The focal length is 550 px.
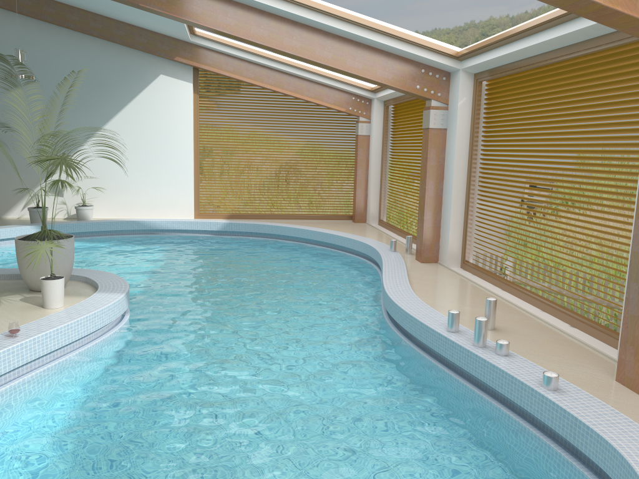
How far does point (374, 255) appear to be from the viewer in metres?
10.0

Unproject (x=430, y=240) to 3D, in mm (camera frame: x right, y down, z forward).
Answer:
(1823, 15, 9108)

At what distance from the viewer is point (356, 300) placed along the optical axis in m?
7.73

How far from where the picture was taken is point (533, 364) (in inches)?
182

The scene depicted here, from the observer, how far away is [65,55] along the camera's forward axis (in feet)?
41.4

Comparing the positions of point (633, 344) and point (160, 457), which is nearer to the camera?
point (160, 457)

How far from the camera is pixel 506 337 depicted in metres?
5.53

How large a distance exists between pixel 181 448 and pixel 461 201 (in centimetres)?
616

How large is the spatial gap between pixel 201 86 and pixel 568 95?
949 cm

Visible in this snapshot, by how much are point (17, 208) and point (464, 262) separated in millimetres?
10352

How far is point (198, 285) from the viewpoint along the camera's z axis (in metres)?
8.30

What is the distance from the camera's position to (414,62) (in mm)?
8591

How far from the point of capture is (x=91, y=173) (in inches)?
516

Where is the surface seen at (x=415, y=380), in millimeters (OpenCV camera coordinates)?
(875, 1292, 5058)

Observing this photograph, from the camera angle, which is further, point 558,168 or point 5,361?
point 558,168

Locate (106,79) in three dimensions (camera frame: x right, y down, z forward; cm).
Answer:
(-494, -371, 1284)

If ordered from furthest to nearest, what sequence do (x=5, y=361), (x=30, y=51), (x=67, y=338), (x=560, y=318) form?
(x=30, y=51), (x=560, y=318), (x=67, y=338), (x=5, y=361)

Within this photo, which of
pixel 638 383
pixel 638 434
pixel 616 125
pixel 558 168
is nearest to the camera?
pixel 638 434

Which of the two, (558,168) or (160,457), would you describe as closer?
(160,457)

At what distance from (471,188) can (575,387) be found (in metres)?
4.75

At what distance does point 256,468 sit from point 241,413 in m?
0.76

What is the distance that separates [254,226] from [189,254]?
246cm

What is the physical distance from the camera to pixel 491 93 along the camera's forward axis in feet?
27.3
